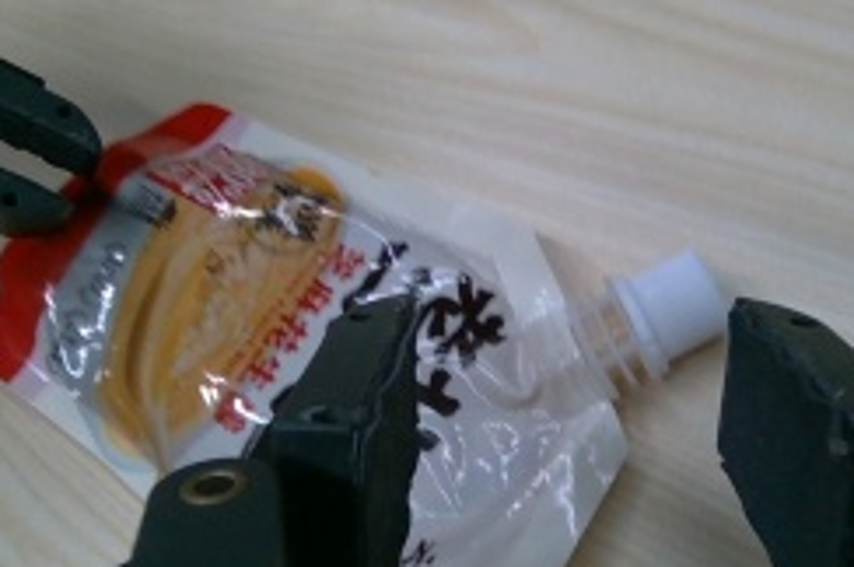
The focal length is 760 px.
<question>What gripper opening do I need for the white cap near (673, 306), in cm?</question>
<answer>roughly 2 centimeters</answer>
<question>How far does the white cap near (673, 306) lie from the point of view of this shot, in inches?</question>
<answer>roughly 6 inches</answer>
